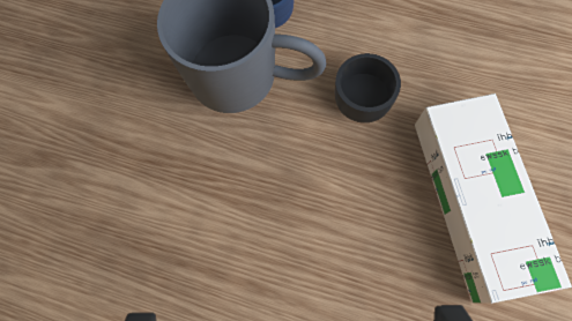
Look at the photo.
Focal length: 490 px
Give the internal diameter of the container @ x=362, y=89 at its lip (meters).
0.044
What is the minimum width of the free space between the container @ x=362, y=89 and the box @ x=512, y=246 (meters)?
0.022
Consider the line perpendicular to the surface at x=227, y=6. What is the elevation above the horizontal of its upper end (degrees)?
2
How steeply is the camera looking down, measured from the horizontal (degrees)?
74
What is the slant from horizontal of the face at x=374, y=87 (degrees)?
0
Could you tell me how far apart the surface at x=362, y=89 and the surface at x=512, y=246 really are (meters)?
0.165
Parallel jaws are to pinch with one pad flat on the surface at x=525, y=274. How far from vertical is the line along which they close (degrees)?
0
